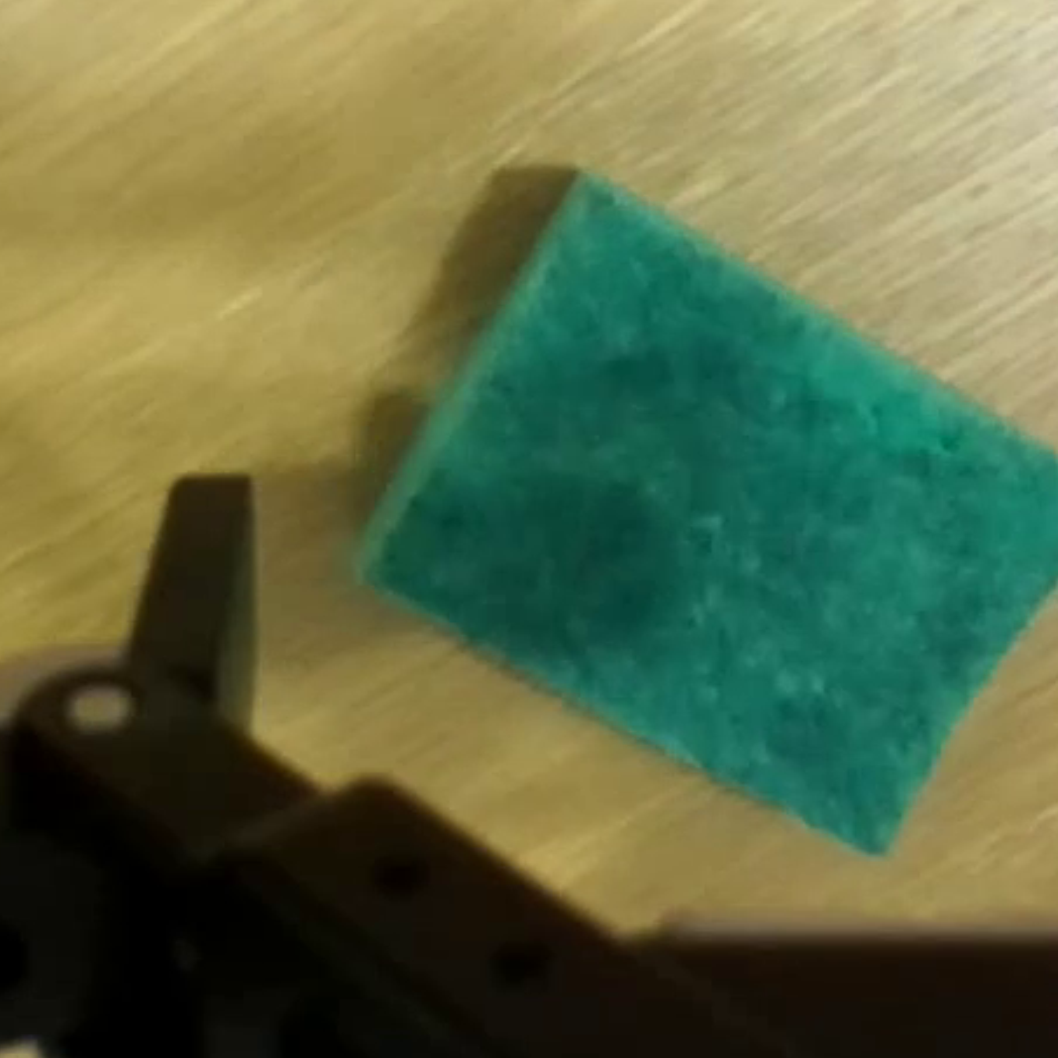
<question>With the gripper camera view in mind, would the sponge be wider than 10 cm?
[a] Yes
[b] No</question>
<answer>[b]</answer>
<question>Which lateral direction should the sponge be displaced in so that it is horizontally centred in the frame, the camera remaining stationary?
[a] right
[b] left</question>
<answer>[b]</answer>
